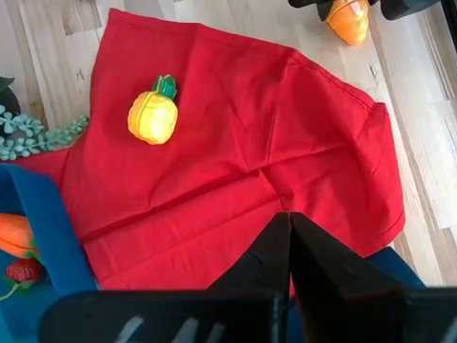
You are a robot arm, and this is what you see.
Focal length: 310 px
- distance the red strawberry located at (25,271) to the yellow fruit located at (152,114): 0.210 metres
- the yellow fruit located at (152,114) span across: 0.045 metres
